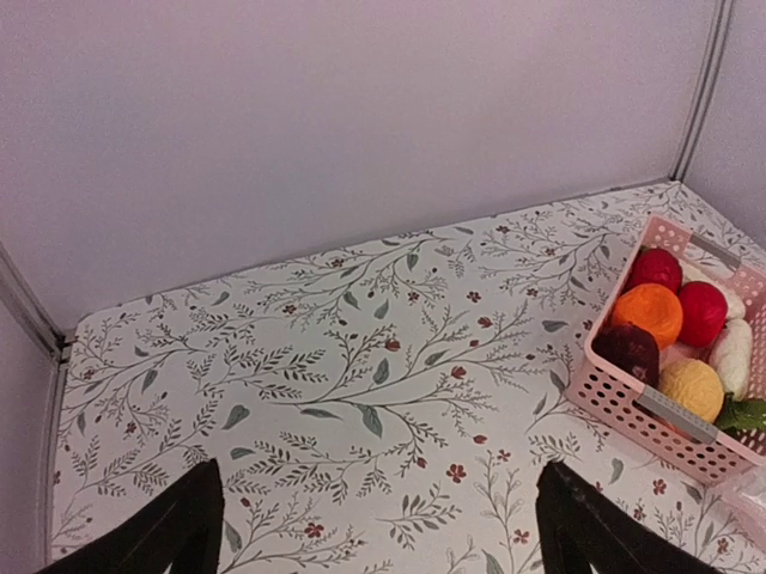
Q1. If you covered the half of the photo that doesn't show the white radish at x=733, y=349, which half would stay visible, right or left? Return JSON.
A1. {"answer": "right"}

Q2. For a person standing where the camera is and facing the same way, which hand, left or right, is nearer to the lemon? Return JSON.
A2. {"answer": "right"}

Q3. If a marble started at the pink basket at x=602, y=389 and rolled straight toward the left edge of the photo, would it cross the photo's centre line? Return JSON.
A3. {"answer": "yes"}

